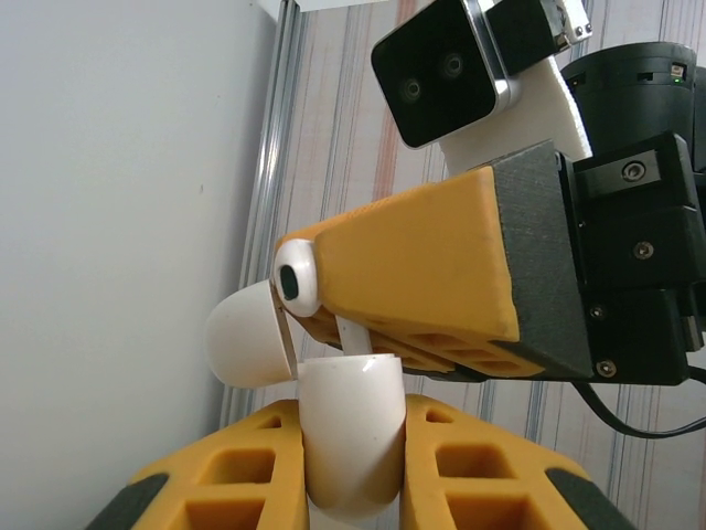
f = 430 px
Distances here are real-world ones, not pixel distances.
The distance of the spot at (x=47, y=243) from the spot at (x=500, y=17) is about 63 centimeters.
The distance of the spot at (x=675, y=86) from the spot at (x=637, y=463) is about 60 centimeters.
The distance of the spot at (x=611, y=404) from the spot at (x=432, y=381) is about 26 centimeters.
The image puts the spot at (x=675, y=86) at a depth of 18 centimeters.
By my estimate, the spot at (x=77, y=410) is 64 centimeters from the camera.
The spot at (x=500, y=17) appears at a camera distance of 14 centimeters.
